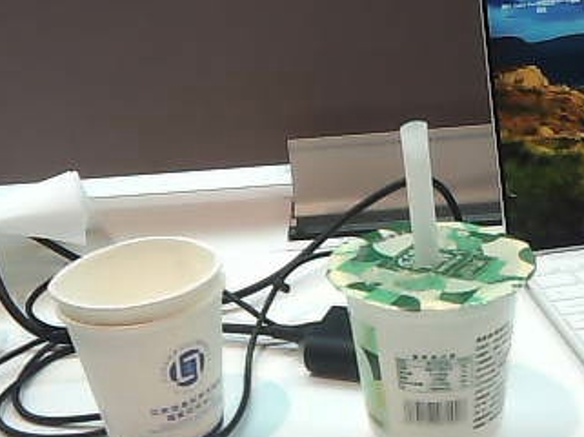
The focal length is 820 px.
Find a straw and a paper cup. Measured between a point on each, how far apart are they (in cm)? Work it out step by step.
Straw: at (421, 197), depth ≈ 34.2 cm
Paper cup: at (146, 343), depth ≈ 35.2 cm
Gap across the image ≈ 13.2 cm
Depth gap = 35.2 - 34.2 = 1.0 cm
Total distance = √(gap across the image² + depth gap²) = √(13.2² + 1.0²) = 13.2 cm
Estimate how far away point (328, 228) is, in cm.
64.8
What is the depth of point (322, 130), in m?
0.737
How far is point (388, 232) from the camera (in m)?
0.391
